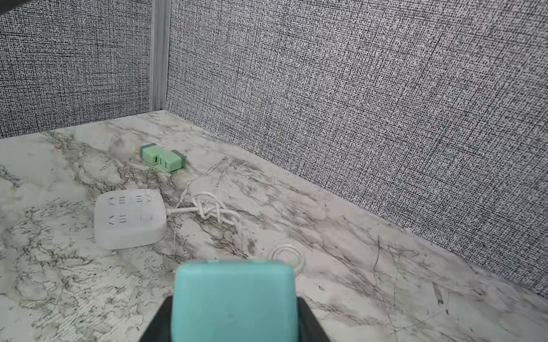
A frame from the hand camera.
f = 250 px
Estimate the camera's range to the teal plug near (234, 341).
6.8 cm
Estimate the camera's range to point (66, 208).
35.9 cm
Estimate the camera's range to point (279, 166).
69.5 cm
